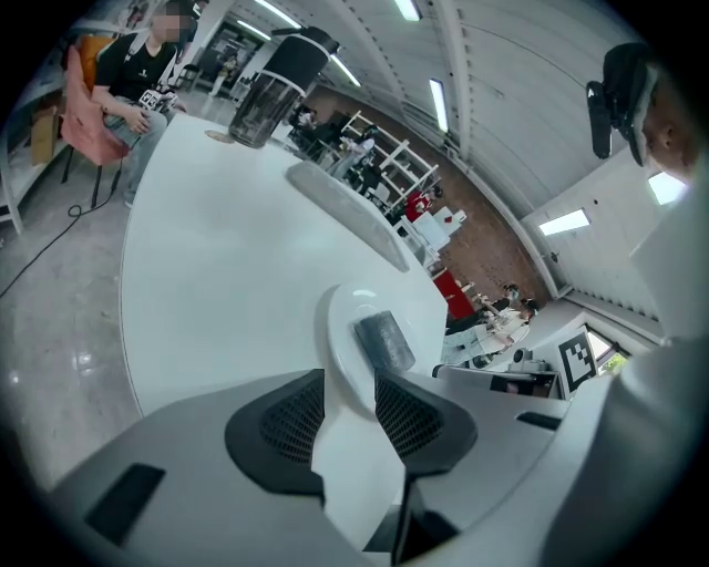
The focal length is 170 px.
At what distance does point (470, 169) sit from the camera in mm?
2735

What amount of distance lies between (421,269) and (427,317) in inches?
13.62

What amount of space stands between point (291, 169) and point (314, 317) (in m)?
0.299

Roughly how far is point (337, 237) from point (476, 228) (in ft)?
13.573

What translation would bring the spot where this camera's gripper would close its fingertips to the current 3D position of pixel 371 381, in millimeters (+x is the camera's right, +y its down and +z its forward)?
(8, 27, 18)

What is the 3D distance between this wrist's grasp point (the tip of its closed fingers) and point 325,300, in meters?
0.072

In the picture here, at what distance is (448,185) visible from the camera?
3.225m

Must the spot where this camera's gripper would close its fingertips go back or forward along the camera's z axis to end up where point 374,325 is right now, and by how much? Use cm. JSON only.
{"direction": "forward", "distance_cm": 4.2}

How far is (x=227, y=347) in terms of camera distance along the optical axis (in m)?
0.079

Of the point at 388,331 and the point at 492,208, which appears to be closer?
the point at 388,331

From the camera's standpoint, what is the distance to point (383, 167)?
345.8 cm

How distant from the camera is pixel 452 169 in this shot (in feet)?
10.225

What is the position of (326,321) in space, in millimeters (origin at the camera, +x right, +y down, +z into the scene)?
(-23, 32, 144)

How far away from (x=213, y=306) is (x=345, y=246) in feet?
0.680

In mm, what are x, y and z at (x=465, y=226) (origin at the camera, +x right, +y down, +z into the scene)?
(2509, -1300, 3211)

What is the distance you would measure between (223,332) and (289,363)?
46 mm

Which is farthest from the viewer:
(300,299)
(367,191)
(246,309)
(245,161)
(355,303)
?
(367,191)

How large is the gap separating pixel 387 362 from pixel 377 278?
16.1 cm

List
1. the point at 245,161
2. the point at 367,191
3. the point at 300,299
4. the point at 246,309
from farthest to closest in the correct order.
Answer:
the point at 367,191, the point at 245,161, the point at 300,299, the point at 246,309

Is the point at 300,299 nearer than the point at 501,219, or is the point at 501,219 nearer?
the point at 300,299

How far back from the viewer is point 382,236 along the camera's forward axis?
470mm

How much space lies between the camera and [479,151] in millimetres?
2336

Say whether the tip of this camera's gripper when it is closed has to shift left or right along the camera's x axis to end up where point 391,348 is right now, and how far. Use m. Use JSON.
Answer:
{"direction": "right", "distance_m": 0.028}

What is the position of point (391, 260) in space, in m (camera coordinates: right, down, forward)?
(0.090, -0.056, 0.382)

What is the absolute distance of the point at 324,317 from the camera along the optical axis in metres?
0.146

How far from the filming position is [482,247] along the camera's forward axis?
10.225ft

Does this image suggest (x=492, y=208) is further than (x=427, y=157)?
No
